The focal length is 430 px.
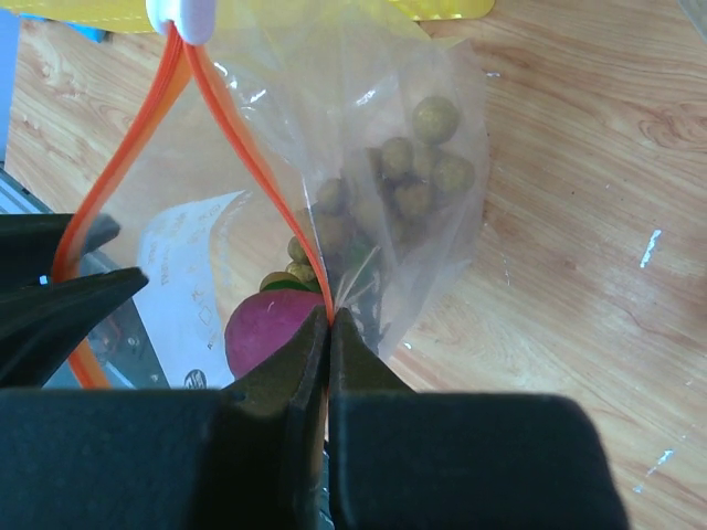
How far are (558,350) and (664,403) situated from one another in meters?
0.07

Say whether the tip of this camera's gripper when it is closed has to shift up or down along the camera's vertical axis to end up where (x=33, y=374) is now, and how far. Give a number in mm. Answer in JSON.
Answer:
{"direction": "down", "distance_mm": 23}

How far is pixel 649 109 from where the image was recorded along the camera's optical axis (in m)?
0.26

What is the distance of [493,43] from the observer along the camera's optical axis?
0.971ft

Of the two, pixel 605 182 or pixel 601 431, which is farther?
pixel 601 431

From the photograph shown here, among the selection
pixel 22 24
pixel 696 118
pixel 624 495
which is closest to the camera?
pixel 696 118

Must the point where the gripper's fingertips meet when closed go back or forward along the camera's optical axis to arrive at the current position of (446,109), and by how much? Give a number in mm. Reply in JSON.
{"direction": "forward", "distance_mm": 153}

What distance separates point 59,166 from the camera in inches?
21.54

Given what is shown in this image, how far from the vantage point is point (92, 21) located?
1.252 feet

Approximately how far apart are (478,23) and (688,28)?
4.80 inches

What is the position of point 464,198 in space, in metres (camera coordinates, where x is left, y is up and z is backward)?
(-0.082, 0.046, -0.308)

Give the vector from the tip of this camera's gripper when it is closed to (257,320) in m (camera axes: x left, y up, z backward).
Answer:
(0.037, -0.008, -0.054)

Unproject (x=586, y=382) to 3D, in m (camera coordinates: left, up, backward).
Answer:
(-0.168, -0.086, -0.304)

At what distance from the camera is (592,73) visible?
0.27 m

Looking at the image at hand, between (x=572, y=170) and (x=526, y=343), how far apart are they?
128 mm

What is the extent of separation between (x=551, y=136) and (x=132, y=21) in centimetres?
35.3

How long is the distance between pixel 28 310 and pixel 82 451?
139mm

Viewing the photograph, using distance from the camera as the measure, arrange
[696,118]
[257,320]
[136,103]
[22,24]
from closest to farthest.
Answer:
[257,320] < [696,118] < [136,103] < [22,24]

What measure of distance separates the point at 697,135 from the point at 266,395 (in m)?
0.30

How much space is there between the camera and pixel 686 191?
0.855ft

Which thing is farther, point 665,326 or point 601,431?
point 601,431

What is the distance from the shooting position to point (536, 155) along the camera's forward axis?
29.5 centimetres

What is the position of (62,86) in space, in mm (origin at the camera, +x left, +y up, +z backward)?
(351, 214, -518)

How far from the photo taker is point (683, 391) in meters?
0.28

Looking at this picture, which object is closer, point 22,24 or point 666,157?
point 666,157

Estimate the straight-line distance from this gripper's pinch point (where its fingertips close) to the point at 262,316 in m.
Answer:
0.07

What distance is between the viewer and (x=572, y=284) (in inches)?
11.72
